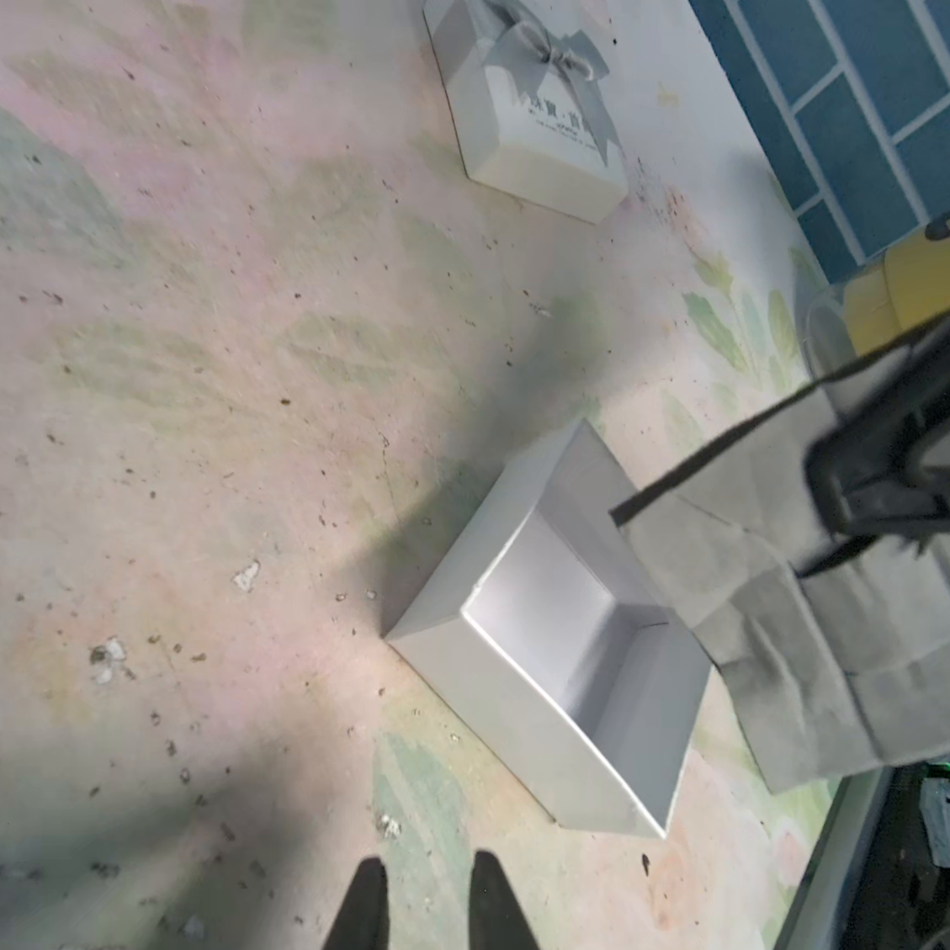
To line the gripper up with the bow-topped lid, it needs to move 3.7 cm to the right.
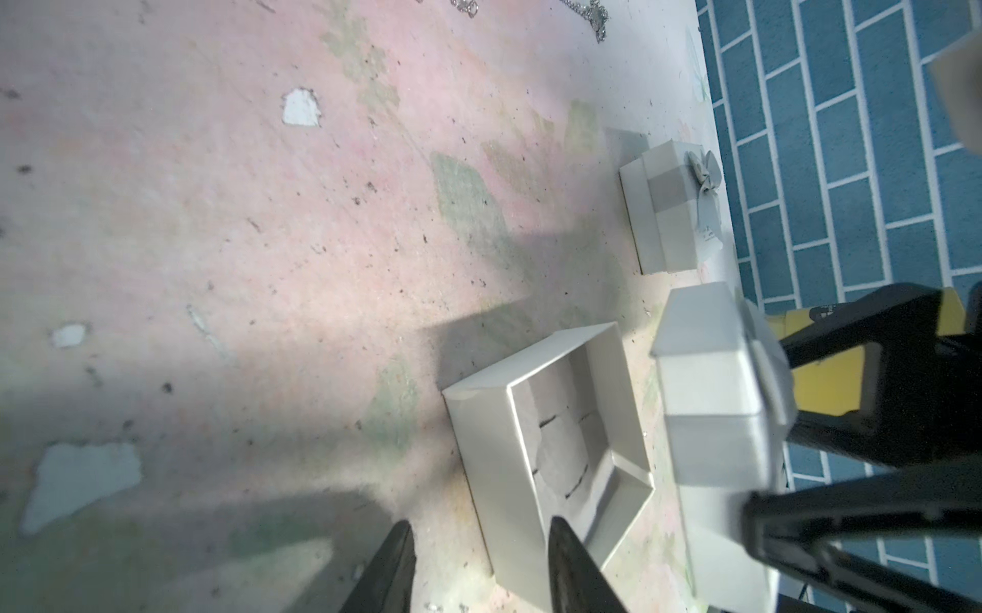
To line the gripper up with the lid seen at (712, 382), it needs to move 5.6 cm to the right.
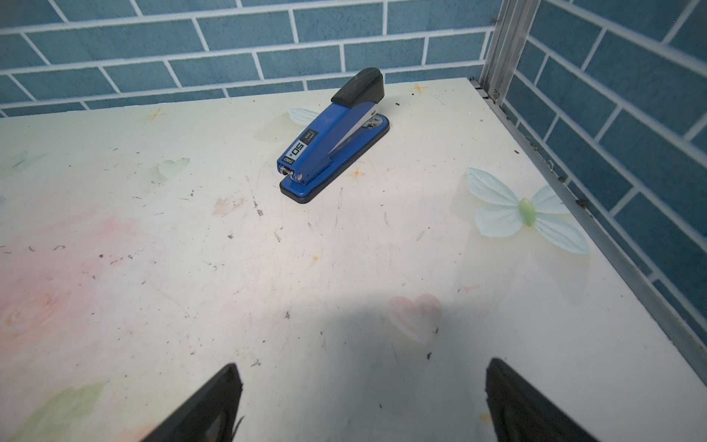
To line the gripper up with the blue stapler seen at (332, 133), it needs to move 2.5 cm to the left.
